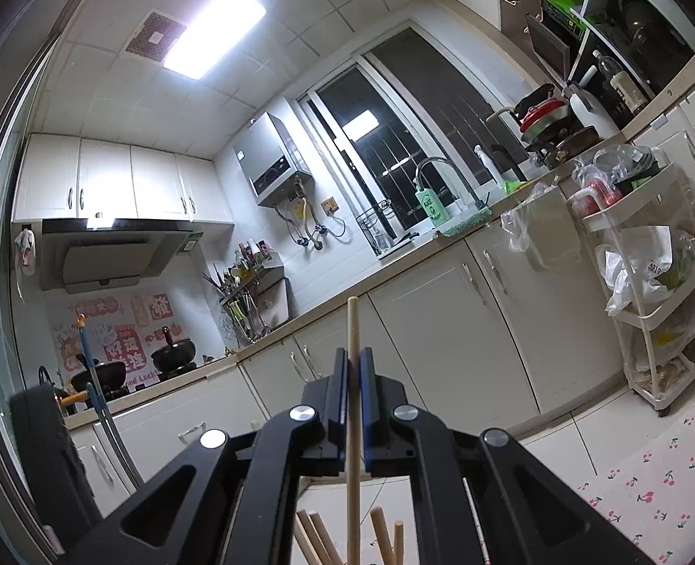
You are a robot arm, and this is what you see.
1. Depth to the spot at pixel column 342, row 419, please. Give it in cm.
7.9 cm from the camera.
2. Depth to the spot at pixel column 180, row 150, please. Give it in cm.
171.4 cm from the camera.
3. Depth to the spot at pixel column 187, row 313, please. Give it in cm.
172.9 cm from the camera.
